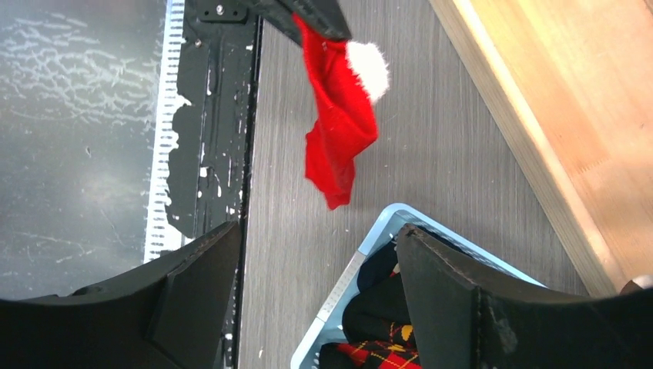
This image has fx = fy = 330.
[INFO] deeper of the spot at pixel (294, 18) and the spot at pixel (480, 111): The spot at pixel (480, 111)
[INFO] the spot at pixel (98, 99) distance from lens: 457 millimeters
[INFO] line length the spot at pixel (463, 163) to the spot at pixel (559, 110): 130 millimeters
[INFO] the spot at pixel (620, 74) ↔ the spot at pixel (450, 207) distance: 257 millimeters
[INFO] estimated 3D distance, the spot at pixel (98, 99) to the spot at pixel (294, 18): 439 millimeters
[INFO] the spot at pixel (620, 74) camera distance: 395 millimeters
